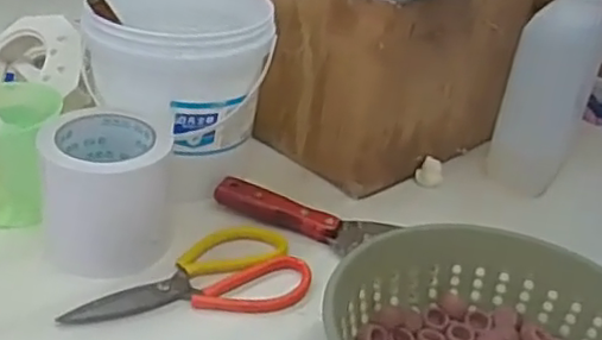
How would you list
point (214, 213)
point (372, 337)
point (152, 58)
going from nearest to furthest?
point (372, 337), point (152, 58), point (214, 213)

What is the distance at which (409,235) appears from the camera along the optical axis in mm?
572

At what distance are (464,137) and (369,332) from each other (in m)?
0.348

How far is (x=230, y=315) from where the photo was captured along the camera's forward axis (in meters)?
0.571

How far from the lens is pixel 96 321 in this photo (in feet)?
1.809

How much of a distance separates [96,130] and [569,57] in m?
0.435

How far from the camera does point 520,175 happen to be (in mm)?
773

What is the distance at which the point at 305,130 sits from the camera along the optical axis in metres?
0.764

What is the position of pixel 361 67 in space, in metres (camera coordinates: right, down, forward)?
(0.055, -0.093, 0.683)

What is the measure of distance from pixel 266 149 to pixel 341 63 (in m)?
0.148

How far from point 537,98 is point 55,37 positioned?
476 mm

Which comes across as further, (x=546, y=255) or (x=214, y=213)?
(x=214, y=213)

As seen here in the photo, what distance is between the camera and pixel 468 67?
0.762 m

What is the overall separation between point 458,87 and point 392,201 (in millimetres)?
135

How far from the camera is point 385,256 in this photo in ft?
1.853

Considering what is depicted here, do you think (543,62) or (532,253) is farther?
(543,62)

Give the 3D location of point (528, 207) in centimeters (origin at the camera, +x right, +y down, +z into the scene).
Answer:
(22.8, 3.7, 77.5)

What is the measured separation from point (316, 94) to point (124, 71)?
0.197 meters

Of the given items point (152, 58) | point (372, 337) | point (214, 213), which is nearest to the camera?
point (372, 337)

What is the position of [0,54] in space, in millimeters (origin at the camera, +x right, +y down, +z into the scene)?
(-317, -122, 761)

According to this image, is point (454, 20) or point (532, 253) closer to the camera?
point (532, 253)

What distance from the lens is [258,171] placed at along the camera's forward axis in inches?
29.56

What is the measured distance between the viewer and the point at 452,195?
0.776 meters
